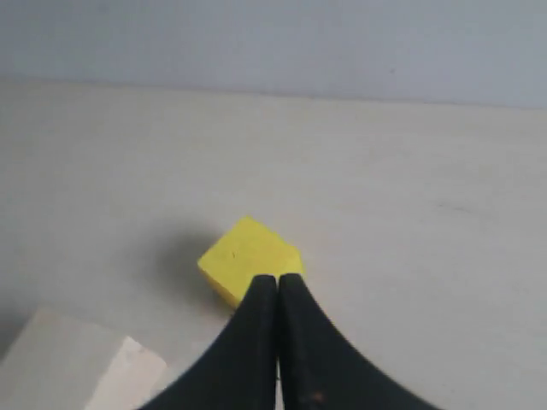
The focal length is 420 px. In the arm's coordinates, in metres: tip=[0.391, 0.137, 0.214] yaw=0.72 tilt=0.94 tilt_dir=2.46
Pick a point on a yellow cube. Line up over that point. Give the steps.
Yellow cube: at (243, 254)
Going straight down, the gripper lands at: (334, 400)
Offset right in the picture ≈ -0.062 m
Offset up in the picture ≈ 0.098 m
Picture right, in the arm's axes = (cos(yaw), sin(yaw)) = (cos(0.72), sin(0.72)) = (0.752, 0.659)
Picture up, in the arm's axes = (-sin(yaw), cos(yaw)) = (-0.659, 0.752)
Move = offset right × picture right + offset up × picture up = -0.062 × (0.752, 0.659) + 0.098 × (-0.659, 0.752) = (-0.111, 0.033) m
New position = tip + move = (0.391, 0.137) + (-0.111, 0.033) = (0.280, 0.170) m
Distance to move = √((-0.111)² + 0.033²) = 0.116 m
Lined up already (within 0.02 m)? 0.116 ≥ 0.02, so no
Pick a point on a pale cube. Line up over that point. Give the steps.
Pale cube: at (77, 367)
Going straight down, the gripper lands at: (334, 400)
Offset right in the picture ≈ -0.159 m
Offset up in the picture ≈ 0.012 m
Picture right, in the arm's axes = (cos(yaw), sin(yaw)) = (cos(0.72), sin(0.72)) = (0.752, 0.659)
Picture up, in the arm's axes = (-sin(yaw), cos(yaw)) = (-0.659, 0.752)
Move = offset right × picture right + offset up × picture up = -0.159 × (0.752, 0.659) + 0.012 × (-0.659, 0.752) = (-0.127, -0.096) m
New position = tip + move = (0.391, 0.137) + (-0.127, -0.096) = (0.264, 0.041) m
Distance to move = √((-0.127)² + (-0.096)²) = 0.159 m
Lined up already (within 0.02 m)? 0.159 ≥ 0.02, so no
